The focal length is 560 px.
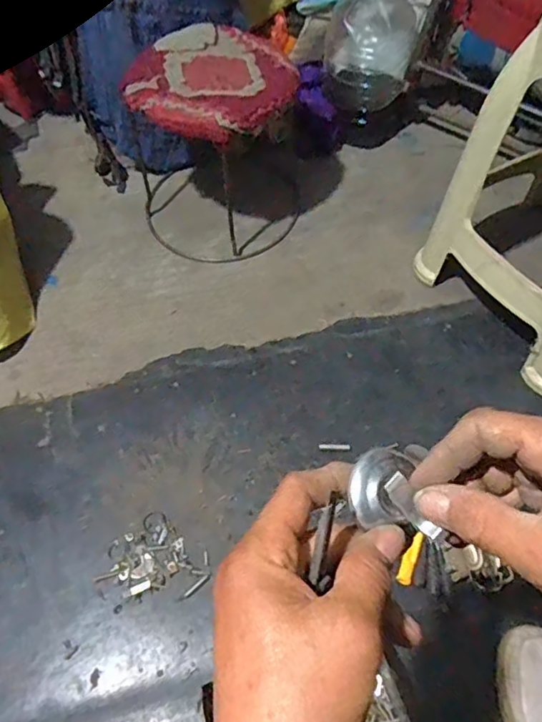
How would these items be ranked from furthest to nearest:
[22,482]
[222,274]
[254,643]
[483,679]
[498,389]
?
[222,274]
[498,389]
[22,482]
[483,679]
[254,643]

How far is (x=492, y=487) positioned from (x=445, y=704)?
16.70 inches

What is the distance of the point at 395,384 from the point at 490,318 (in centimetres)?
20.0

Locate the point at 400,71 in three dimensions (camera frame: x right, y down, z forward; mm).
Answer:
(232, -522, 1013)

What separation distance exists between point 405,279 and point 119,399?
49.7 centimetres

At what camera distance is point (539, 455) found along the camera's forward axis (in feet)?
0.811

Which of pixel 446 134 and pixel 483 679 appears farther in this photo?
pixel 446 134

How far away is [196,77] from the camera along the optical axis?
80.0 cm

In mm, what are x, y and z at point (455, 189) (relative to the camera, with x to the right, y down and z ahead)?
(257, -239, 787)

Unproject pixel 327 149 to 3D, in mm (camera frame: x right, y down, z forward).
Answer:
(107, -403, 1071)

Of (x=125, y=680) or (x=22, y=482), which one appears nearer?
(x=125, y=680)

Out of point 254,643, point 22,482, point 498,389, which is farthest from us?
point 498,389

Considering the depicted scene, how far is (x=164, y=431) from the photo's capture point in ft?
2.527

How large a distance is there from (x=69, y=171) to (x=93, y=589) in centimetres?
75.7

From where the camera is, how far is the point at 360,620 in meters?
0.219

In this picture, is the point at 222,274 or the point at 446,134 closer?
the point at 222,274

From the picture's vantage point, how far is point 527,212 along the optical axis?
100.0 cm

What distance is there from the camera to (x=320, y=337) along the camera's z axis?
86.7 cm

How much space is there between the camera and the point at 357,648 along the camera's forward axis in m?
0.213

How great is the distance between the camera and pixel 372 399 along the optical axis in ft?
2.661

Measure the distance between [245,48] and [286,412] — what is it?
53.9 cm

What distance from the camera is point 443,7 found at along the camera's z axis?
96.3 cm

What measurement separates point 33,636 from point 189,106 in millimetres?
681
